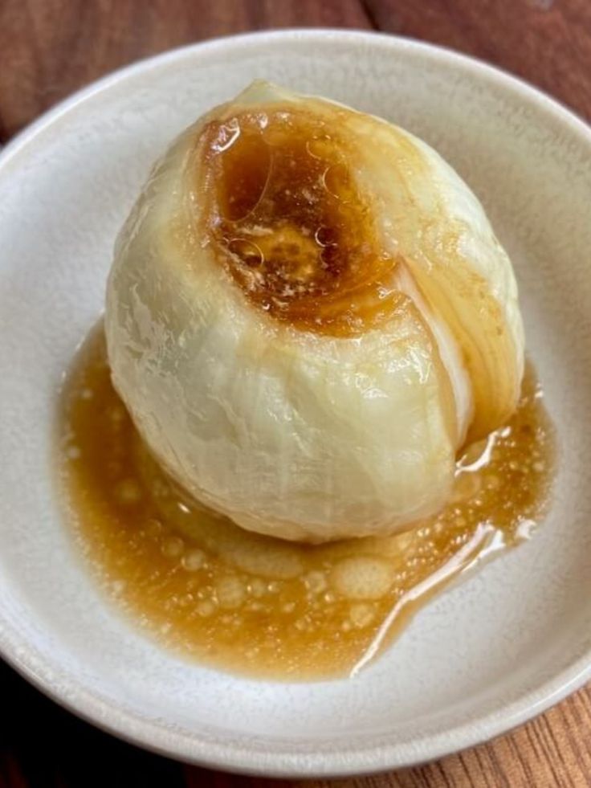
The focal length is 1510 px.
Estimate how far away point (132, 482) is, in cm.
30.9
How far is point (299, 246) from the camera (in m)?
0.270
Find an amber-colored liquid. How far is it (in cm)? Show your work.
Location: (268, 574)
Edges: (75, 530), (517, 542)
Size in pixels = √((517 - 75)² + (542 - 530)²) = 442 px
Physical size ≈ 8.7 cm
Distance = focal length × physical size / size in pixels = 1510 × 8.7 / 442 = 29.7 cm
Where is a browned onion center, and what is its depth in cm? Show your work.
Location: (296, 221)
Edges: (235, 115), (359, 332)
Size in pixels = √((359 - 235)² + (332 - 115)²) = 250 px
Physical size ≈ 4.5 cm
Distance = focal length × physical size / size in pixels = 1510 × 4.5 / 250 = 27.2 cm
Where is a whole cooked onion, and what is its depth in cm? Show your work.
Location: (311, 316)
Edges: (238, 98), (382, 532)
Size in pixels = √((382 - 238)² + (532 - 98)²) = 457 px
Physical size ≈ 8.2 cm
Distance = focal length × physical size / size in pixels = 1510 × 8.2 / 457 = 27.1 cm
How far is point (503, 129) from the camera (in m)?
0.325
